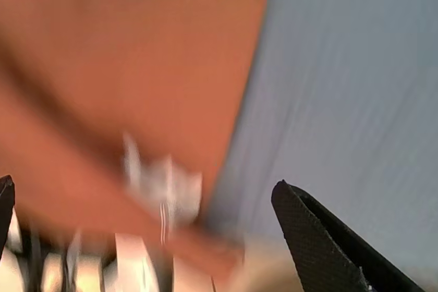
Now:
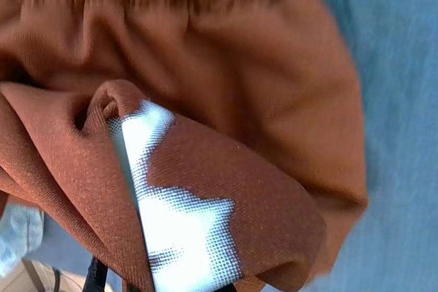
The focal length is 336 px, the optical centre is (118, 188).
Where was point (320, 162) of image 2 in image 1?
out of view
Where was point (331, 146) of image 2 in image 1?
out of view
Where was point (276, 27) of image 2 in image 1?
out of view
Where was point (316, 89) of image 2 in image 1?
out of view
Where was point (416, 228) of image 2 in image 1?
[274, 73]
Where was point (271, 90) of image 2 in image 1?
out of view
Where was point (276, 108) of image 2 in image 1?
out of view
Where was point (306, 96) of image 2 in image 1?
out of view
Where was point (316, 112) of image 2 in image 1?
out of view
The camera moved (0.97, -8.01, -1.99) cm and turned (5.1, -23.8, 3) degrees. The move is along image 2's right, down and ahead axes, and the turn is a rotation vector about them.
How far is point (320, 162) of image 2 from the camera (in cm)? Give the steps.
Same point in image 1: out of view, so can't triangulate
Estimated depth ≈ 13.6 cm
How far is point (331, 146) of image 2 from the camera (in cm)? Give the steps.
Same point in image 1: out of view, so can't triangulate
Estimated depth ≈ 13.3 cm
